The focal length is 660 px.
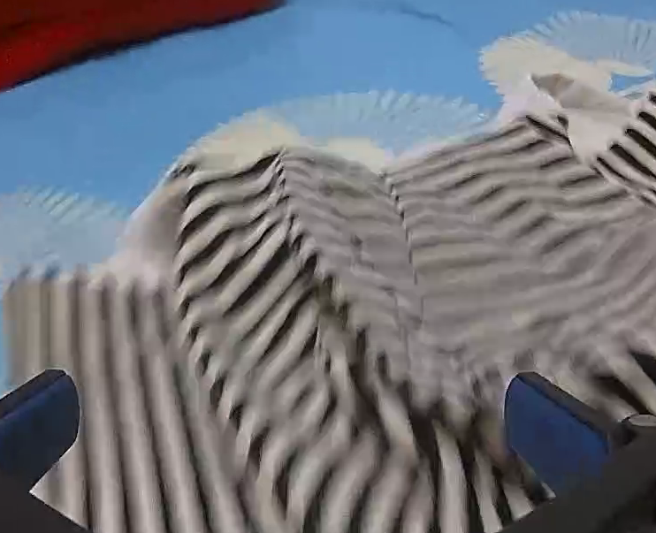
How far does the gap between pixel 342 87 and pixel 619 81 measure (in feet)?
0.766

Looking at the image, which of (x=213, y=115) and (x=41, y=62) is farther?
(x=41, y=62)

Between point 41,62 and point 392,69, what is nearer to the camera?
point 392,69

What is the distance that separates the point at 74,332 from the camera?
0.262 m

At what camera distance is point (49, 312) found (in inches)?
10.57

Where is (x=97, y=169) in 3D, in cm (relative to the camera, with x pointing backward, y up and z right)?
(-46.0, 7.0, -17.0)

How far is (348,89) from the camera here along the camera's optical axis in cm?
52.4

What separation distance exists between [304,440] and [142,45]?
0.596m

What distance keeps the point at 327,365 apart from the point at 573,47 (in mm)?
458

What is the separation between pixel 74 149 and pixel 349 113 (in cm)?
22.0

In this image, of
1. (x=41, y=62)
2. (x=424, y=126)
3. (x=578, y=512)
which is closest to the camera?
(x=578, y=512)

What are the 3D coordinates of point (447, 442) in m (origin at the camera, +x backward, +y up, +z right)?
(-0.211, -0.059, 0.040)

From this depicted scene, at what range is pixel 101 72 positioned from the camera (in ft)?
2.093

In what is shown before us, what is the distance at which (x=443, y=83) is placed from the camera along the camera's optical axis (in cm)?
51.5

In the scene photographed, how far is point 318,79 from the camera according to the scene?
55.0 centimetres

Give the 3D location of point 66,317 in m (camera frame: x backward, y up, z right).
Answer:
(-0.266, -0.023, -0.112)

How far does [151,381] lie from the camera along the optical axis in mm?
244

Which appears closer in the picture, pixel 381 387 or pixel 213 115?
pixel 381 387

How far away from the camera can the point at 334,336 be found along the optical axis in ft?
0.797

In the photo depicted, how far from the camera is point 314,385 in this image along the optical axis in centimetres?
23.3

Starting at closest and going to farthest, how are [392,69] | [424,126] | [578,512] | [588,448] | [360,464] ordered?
[578,512] → [588,448] → [360,464] → [424,126] → [392,69]

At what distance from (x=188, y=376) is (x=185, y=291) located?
0.139ft

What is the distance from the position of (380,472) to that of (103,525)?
0.314 ft
